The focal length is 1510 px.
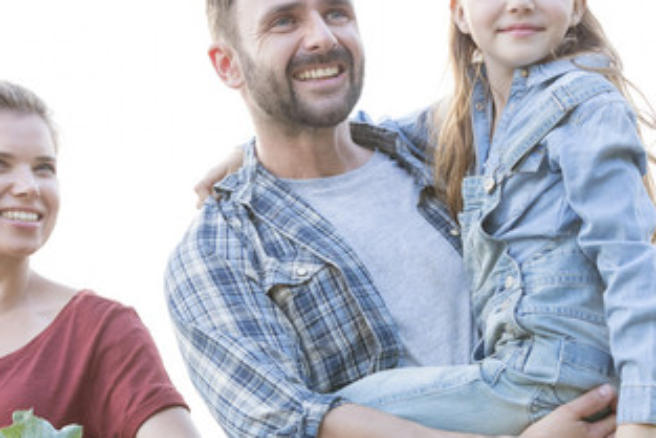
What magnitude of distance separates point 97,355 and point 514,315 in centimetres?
75

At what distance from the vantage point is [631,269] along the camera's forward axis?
2303mm

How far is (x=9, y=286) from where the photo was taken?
276 cm

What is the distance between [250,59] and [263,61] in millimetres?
45

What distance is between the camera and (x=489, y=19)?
263 cm

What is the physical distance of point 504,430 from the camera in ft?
7.74

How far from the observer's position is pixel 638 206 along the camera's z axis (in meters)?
2.38

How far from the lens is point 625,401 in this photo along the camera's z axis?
2262mm

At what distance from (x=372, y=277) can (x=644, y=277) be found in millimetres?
482

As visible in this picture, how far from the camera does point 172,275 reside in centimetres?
259

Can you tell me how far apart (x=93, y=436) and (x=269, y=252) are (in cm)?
45

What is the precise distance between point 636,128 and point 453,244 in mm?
377

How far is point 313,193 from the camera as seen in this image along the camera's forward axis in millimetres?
2659

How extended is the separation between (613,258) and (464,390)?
0.31m

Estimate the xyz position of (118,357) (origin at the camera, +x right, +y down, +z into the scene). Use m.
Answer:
(-0.36, 0.24, 2.64)

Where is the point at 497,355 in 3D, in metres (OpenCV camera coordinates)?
(0.27, 0.22, 2.40)

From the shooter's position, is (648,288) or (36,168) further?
(36,168)

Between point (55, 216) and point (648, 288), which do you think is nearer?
point (648, 288)

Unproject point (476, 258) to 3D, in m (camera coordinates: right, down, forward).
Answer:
(0.25, 0.07, 2.51)

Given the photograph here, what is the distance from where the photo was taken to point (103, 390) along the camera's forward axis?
2629mm
